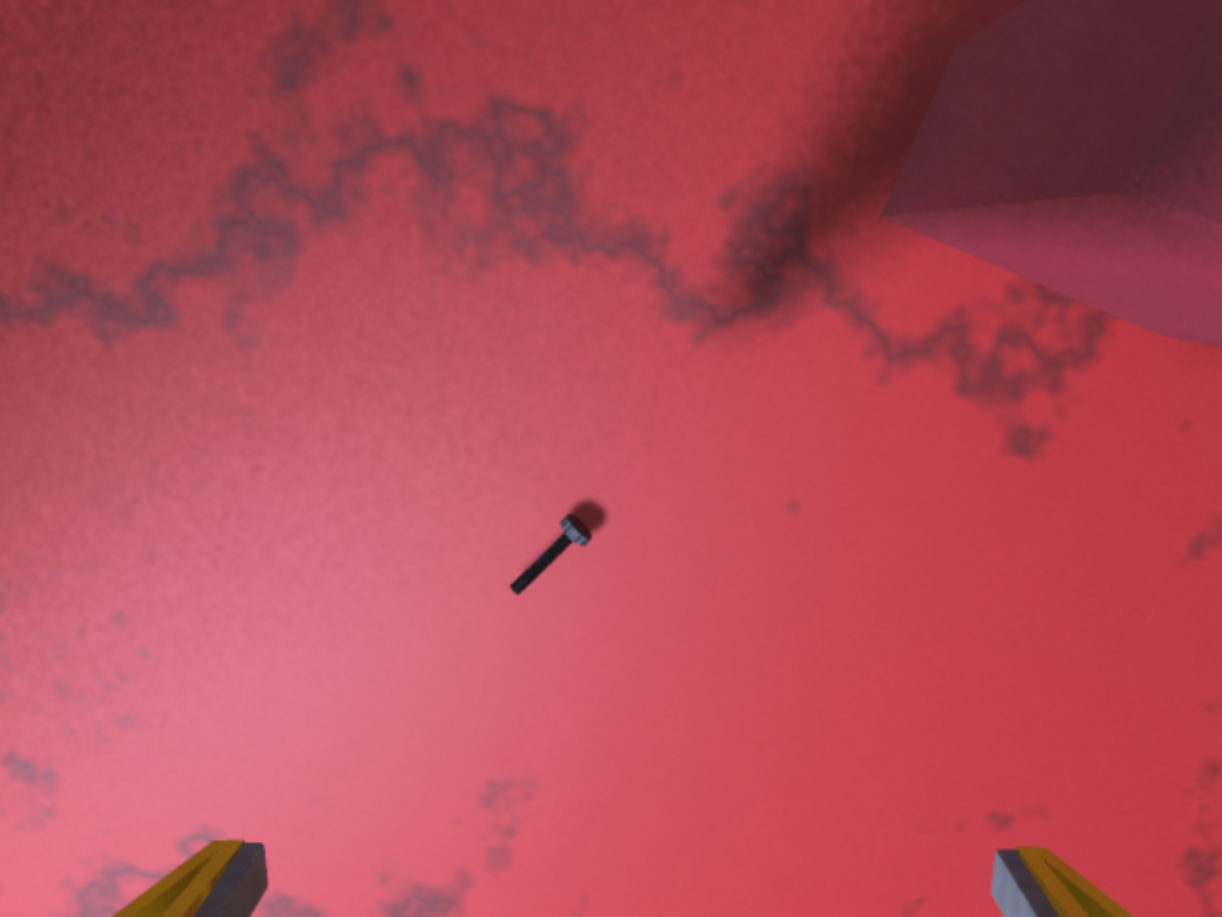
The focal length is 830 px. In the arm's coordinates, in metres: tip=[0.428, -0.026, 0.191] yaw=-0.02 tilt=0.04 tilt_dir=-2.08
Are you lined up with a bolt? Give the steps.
Bolt: at (554, 551)
Going straight down, the gripper lands at: (643, 551)
Offset right in the picture ≈ -0.018 m
Offset up in the picture ≈ 0.002 m
Picture right, in the arm's axes = (cos(yaw), sin(yaw)) = (cos(-0.02), sin(-0.02)) = (1.000, -0.020)
Picture up, in the arm's axes = (-sin(yaw), cos(yaw)) = (0.020, 1.000)
Move = offset right * picture right + offset up * picture up = -0.018 * (1.000, -0.020) + 0.002 * (0.020, 1.000) = (-0.018, 0.002) m
Target = tip + move = (0.428, -0.026) + (-0.018, 0.002) = (0.410, -0.024) m
Distance to move = sqrt((-0.018)^2 + 0.002^2) = 0.018 m
Lined up (within 0.02 m)? 0.018 < 0.02, so yes
